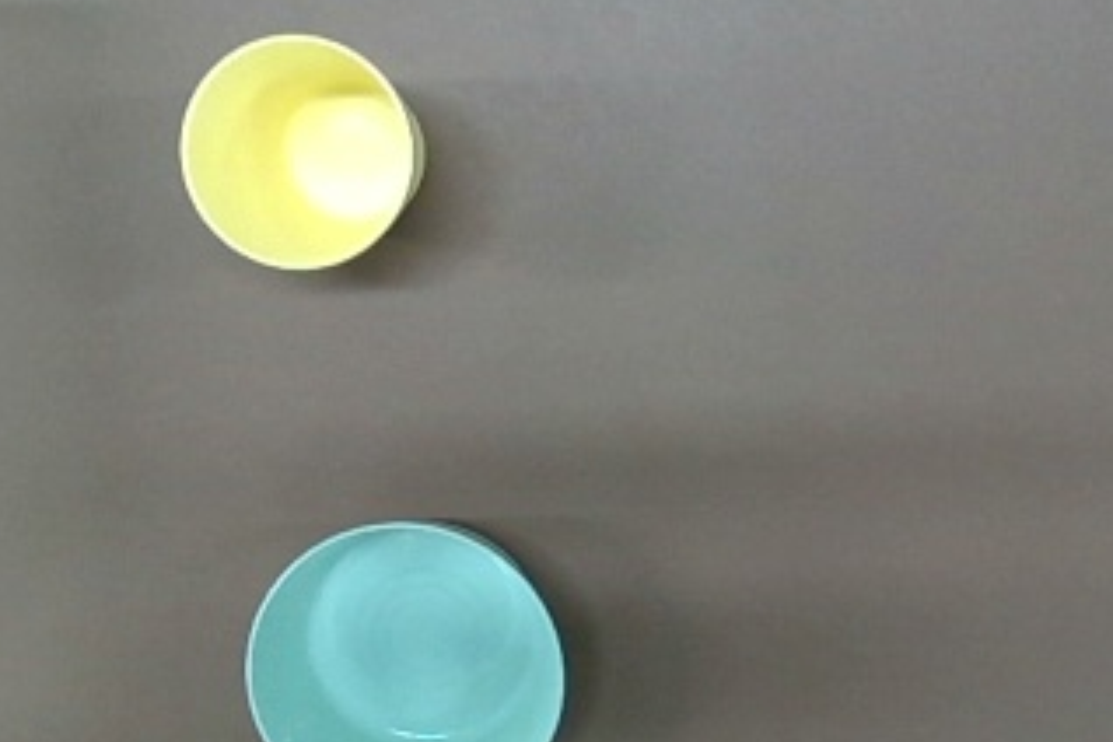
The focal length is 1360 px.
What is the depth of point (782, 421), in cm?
54.1
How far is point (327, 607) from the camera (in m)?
0.55
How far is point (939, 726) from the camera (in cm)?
56.0
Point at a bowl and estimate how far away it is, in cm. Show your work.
Location: (404, 677)
Edge pixels: (246, 675), (565, 675)
Size in pixels = 565 − 246 = 319 px
True size ≈ 12.4 cm
Depth = focal length × true size ÷ size in pixels = 1360 × 12.4 ÷ 319 = 52.9 cm
